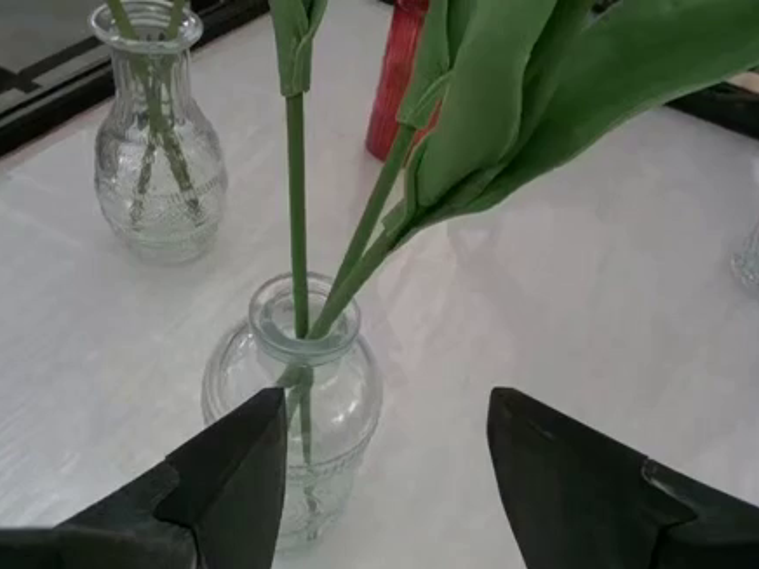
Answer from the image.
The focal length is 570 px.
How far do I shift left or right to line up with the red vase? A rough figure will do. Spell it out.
Right: twenty-eight millimetres
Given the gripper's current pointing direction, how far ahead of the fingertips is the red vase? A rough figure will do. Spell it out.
Three hundred forty-seven millimetres
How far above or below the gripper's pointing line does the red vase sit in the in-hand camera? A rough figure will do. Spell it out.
Up: seventy-five millimetres
